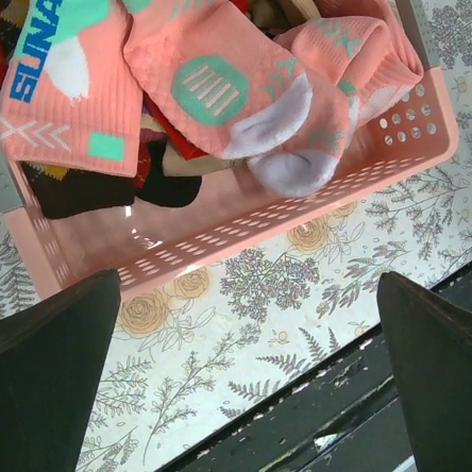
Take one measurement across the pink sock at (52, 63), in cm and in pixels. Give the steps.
Physical size ≈ 7.0 cm
Edge pixels: (12, 60), (128, 70)
Size in pixels = √((128 − 12)² + (70 − 60)²) = 116 px
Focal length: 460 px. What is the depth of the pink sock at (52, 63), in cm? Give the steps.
Distance = focal length × physical size ÷ size in pixels = 460 × 7.0 ÷ 116 = 27.8 cm
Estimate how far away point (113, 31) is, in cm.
26.7
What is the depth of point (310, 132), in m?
0.305
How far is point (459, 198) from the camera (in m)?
0.443
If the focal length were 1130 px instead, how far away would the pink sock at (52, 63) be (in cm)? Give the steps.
Distance = focal length × physical size ÷ size in pixels = 1130 × 7.0 ÷ 116 = 68.2 cm
